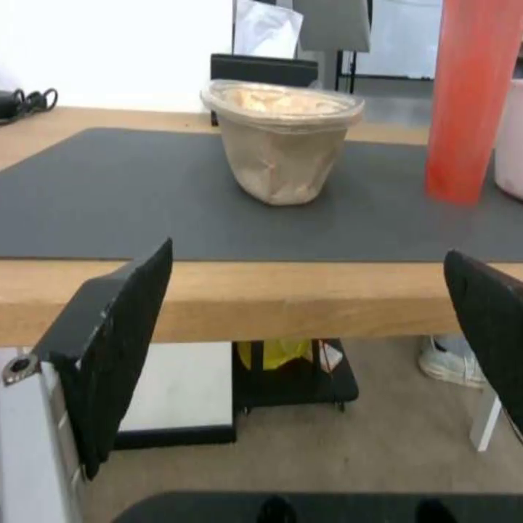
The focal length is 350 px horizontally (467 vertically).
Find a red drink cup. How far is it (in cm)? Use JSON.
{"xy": [473, 95], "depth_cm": 31.5}
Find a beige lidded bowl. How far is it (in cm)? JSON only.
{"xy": [280, 138], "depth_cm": 26.0}
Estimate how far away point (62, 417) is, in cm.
7.4
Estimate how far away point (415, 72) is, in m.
2.62
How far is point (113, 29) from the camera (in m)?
0.71
